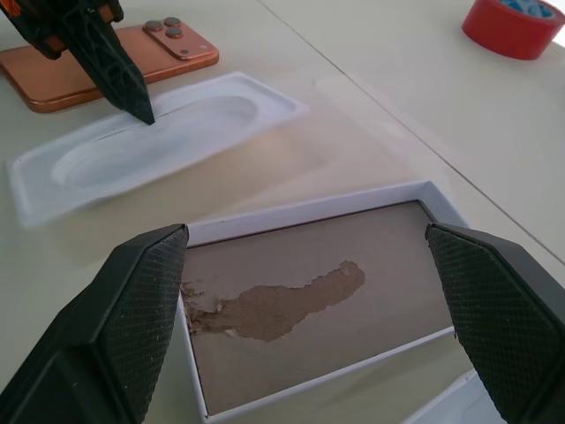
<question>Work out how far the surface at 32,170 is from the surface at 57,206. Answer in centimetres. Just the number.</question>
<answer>3.7</answer>
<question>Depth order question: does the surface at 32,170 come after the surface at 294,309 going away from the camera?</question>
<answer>yes</answer>
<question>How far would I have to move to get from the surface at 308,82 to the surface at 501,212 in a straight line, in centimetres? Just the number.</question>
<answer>20.2</answer>
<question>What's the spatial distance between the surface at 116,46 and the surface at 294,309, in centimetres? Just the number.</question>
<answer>20.0</answer>
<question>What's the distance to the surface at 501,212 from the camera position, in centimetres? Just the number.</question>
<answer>26.4</answer>
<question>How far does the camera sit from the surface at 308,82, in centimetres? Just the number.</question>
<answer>33.5</answer>
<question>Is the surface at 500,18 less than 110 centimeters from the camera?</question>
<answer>yes</answer>
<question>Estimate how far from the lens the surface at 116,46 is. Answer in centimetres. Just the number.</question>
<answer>22.4</answer>
